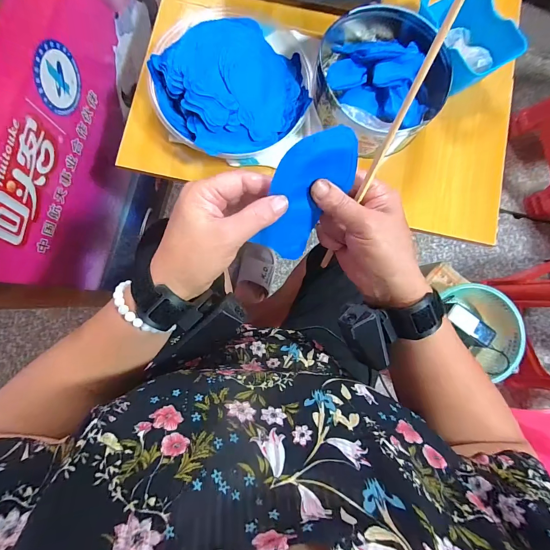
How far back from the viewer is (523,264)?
3.175ft

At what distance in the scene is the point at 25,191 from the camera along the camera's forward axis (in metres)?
0.405

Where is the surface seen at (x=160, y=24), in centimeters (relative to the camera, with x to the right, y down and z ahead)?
(-18.2, -39.7, 47.1)

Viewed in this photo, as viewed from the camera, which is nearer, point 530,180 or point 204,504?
point 204,504

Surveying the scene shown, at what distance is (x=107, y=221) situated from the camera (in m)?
0.600

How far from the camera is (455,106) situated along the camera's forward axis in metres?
0.493

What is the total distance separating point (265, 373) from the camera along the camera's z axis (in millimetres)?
256

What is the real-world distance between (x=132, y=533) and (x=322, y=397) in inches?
5.81

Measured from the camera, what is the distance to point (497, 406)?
0.296 meters

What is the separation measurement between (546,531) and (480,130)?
521mm

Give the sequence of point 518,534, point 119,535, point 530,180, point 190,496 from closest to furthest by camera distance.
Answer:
point 119,535, point 190,496, point 518,534, point 530,180

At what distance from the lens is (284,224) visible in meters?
0.267

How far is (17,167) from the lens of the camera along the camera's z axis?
0.382m

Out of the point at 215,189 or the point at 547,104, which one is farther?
the point at 547,104

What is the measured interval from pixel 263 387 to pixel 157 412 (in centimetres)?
8.3

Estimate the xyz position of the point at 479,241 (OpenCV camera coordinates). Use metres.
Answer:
(0.317, -0.052, 0.472)

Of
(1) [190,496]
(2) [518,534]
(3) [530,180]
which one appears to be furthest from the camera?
(3) [530,180]

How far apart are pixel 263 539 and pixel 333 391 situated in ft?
0.379

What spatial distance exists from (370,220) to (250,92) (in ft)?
1.011

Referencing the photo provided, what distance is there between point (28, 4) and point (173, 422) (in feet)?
2.037

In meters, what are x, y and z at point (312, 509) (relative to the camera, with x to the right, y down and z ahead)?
(0.022, 0.139, 0.179)

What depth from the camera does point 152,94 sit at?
419 millimetres
